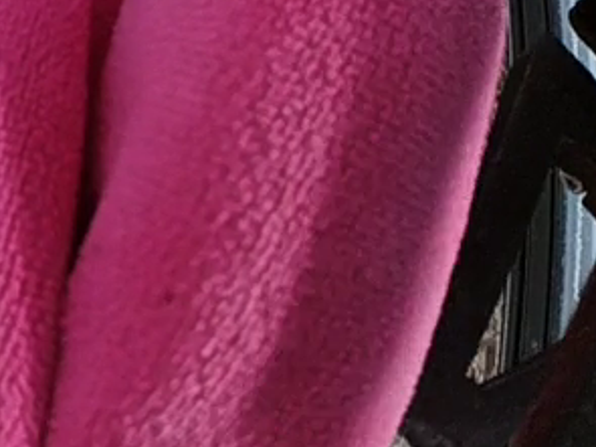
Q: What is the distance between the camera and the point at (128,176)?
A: ~7 centimeters
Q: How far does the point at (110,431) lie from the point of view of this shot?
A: ~6 centimeters
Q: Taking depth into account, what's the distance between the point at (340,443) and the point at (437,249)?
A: ~2 centimeters
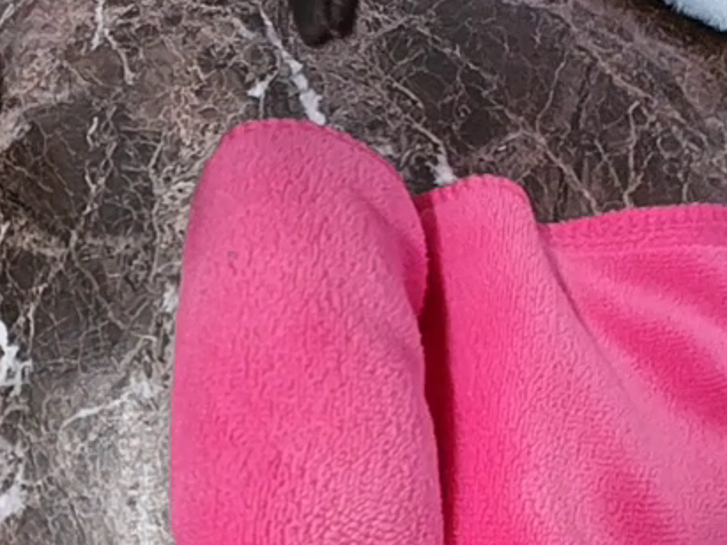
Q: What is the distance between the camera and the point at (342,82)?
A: ~19 centimeters
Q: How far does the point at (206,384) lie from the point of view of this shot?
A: ~9 centimeters
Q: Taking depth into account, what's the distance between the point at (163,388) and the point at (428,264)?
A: ~7 centimeters
